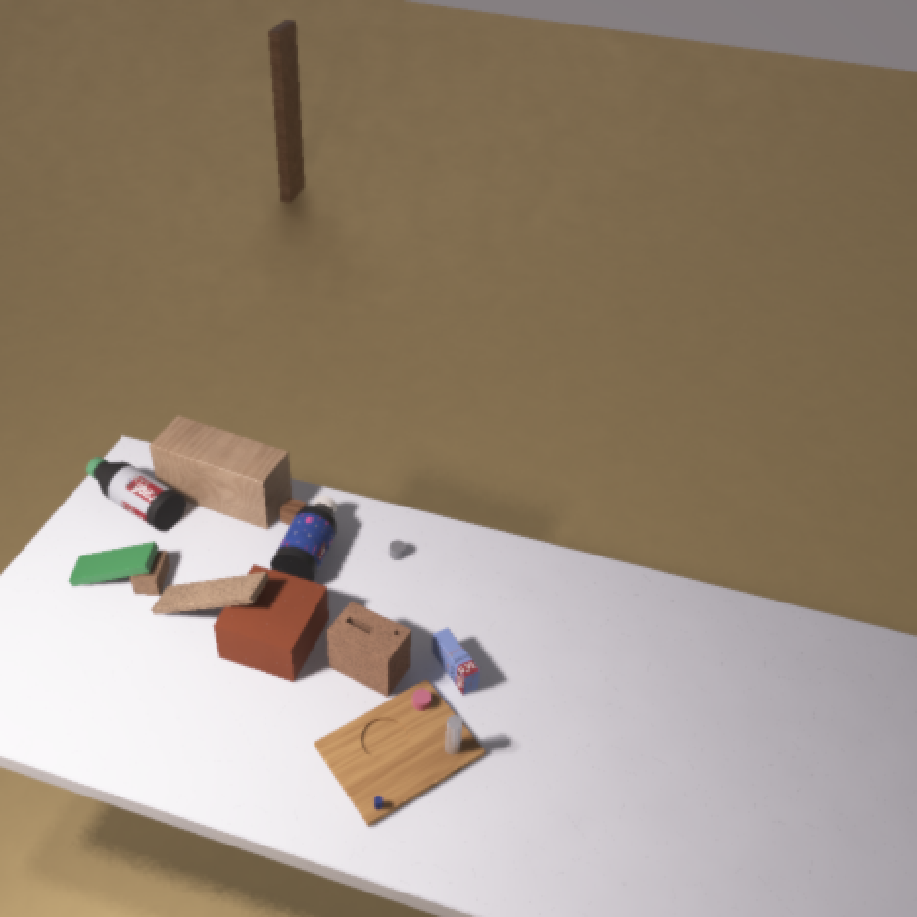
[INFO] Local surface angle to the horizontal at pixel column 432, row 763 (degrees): 0
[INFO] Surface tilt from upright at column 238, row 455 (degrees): 90
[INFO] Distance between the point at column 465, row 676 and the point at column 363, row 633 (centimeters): 12.3
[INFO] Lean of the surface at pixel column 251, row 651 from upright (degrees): 0
